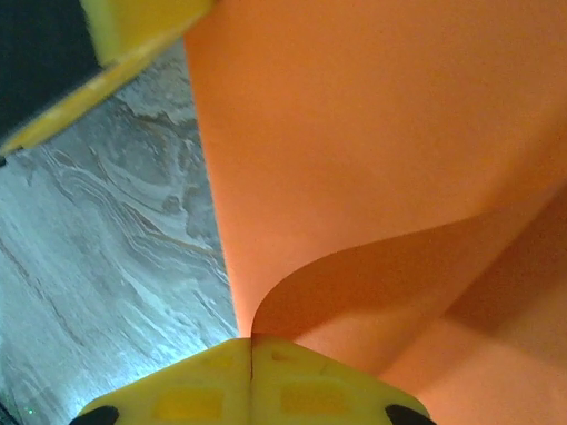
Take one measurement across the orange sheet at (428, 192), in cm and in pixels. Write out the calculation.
Physical span ≈ 8.3 cm
Endpoints: (214, 192), (558, 192)
Span in the image = 558 − 214 = 344 px
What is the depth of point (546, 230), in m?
0.08
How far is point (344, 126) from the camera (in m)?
0.10
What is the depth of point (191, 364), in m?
0.08
